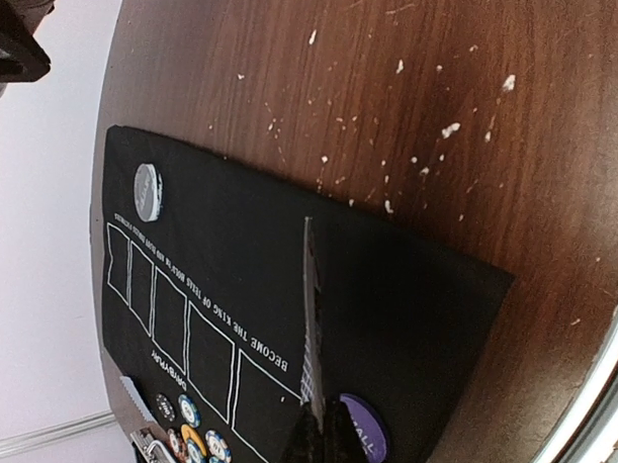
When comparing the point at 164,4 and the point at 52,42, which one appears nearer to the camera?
the point at 164,4

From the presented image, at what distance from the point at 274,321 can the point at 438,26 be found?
7.45 inches

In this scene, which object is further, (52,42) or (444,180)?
(52,42)

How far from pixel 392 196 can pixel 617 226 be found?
0.100 meters

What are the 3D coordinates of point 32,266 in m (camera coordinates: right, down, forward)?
(-0.528, 0.061, 0.502)

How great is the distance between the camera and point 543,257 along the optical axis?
111 mm

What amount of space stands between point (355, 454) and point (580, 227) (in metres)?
0.112

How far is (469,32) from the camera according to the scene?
0.399ft

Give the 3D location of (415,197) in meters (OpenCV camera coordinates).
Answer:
(0.048, -0.015, 0.147)

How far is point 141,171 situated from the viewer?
0.325 metres

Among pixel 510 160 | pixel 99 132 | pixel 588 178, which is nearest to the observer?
pixel 588 178

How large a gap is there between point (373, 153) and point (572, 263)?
0.103 meters

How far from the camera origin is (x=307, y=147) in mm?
188

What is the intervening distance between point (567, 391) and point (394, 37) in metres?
0.180

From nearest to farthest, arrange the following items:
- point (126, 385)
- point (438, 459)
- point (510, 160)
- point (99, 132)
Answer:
point (510, 160), point (438, 459), point (126, 385), point (99, 132)

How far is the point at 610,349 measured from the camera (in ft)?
0.297

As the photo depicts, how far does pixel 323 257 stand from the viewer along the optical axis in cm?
17.3

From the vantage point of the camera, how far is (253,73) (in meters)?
0.216

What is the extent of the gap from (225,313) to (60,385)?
2.207ft

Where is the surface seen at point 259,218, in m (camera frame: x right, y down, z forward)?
(-0.031, -0.008, 0.209)

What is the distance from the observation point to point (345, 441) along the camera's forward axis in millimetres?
67

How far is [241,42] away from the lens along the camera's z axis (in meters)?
0.225
